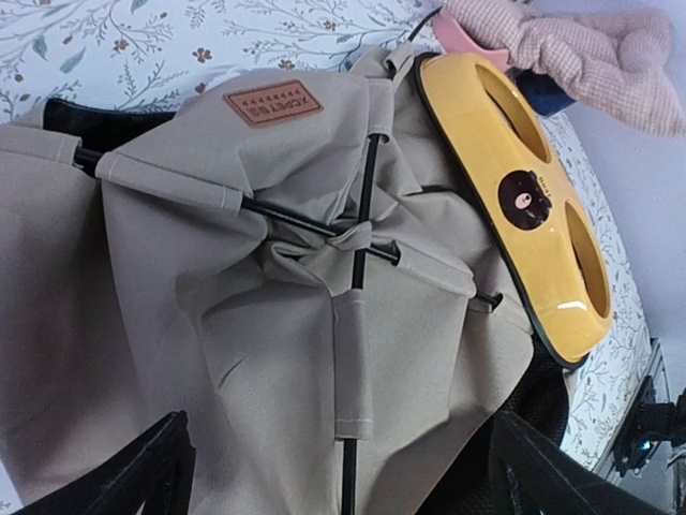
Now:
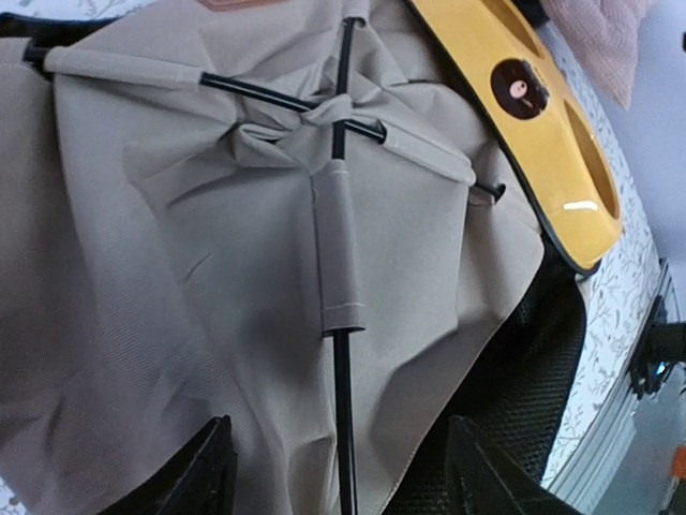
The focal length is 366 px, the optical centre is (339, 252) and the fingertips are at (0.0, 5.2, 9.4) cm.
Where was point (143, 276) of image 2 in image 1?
[183, 382]
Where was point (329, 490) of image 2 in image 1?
out of view
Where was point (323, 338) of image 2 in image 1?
[335, 441]
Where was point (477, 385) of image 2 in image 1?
[461, 473]
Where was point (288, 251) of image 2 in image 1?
[309, 363]
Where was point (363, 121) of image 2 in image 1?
[381, 243]
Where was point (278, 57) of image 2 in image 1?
[306, 171]
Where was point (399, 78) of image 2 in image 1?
[414, 188]
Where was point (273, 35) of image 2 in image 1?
[304, 150]
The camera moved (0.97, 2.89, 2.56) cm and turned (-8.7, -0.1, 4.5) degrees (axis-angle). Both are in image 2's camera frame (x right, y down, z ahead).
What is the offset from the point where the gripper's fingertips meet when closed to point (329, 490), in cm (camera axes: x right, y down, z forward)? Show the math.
Match in image 1: out of view, so can't triangulate
Depth ≈ 12.4 cm
Right of the camera ≈ -0.4 cm
Down from the camera ≈ 9.4 cm
From the fingertips = (right, down, depth) - fingertips = (-0.4, 9.4, 12.4) - (0.0, 5.2, 9.4) = (-0.4, 4.2, 3.0) cm
Would closing now pinch that exact spot? no
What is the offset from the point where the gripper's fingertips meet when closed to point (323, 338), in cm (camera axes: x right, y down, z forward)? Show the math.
Match in image 1: (335, 441)
Lens distortion: too large to triangulate
Depth ≈ 13.4 cm
Right of the camera = (x - centre x) × depth / focal length = (323 - 339) × 13.4 / 366 = -0.6 cm
Down from the camera = (y - centre y) × depth / focal length = (338 - 252) × 13.4 / 366 = 3.1 cm
From the fingertips = (right, down, depth) - fingertips = (-0.6, 3.1, 13.4) - (0.0, 5.2, 9.4) = (-0.6, -2.1, 4.0) cm
Would closing now pinch that exact spot? no
